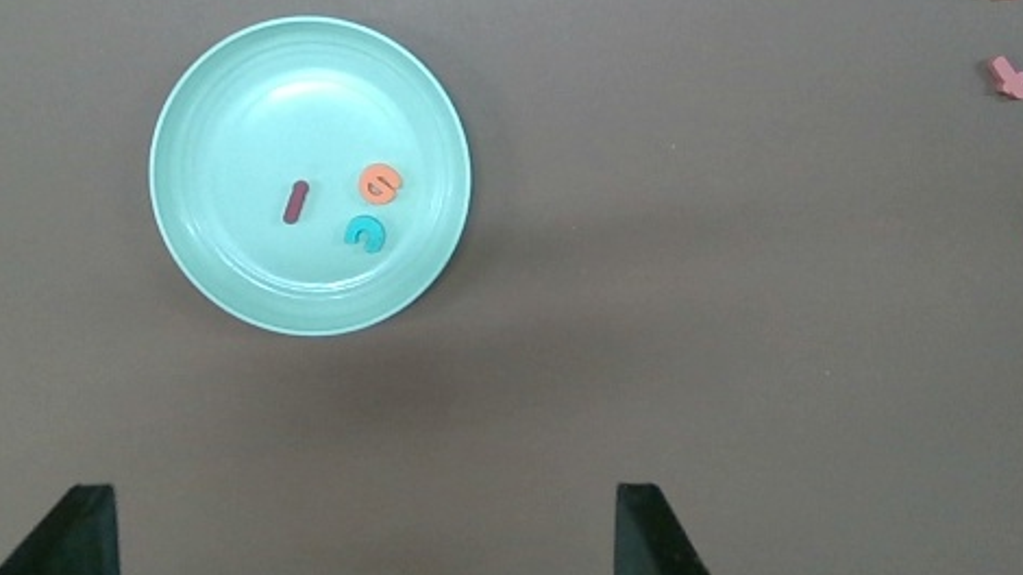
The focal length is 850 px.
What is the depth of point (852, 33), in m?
0.527
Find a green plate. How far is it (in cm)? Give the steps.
Position in the image: (301, 99)
Edges: (151, 176), (471, 176)
Apparent size = 471 − 151 = 320 px
True size ≈ 19.7 cm
Depth = focal length × true size / apparent size = 850 × 19.7 / 320 = 52.3 cm
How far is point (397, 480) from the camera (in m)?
0.568
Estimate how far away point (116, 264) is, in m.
0.549
